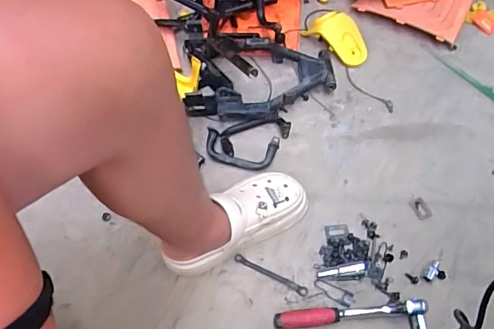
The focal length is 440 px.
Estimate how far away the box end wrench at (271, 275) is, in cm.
75.7
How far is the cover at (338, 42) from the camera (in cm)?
106.6
